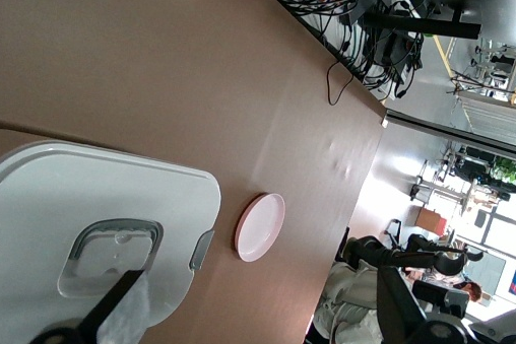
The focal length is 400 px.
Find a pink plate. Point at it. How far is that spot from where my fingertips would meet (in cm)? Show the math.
Where the fingertips would meet: at (265, 276), depth ≈ 16.4 cm
Pink plate: at (260, 224), depth ≈ 101.1 cm
Forward = object depth − fingertip depth = 101.1 − 16.4 = 84.7 cm
Right of the fingertips ≈ -6.7 cm
Down from the fingertips ≈ 18.7 cm
Total distance = √(forward² + right² + down²) = √(84.7² + (-6.7)² + 18.7²) = 87.0 cm
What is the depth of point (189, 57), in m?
0.678
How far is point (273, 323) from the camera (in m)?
1.284
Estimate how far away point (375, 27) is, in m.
1.220
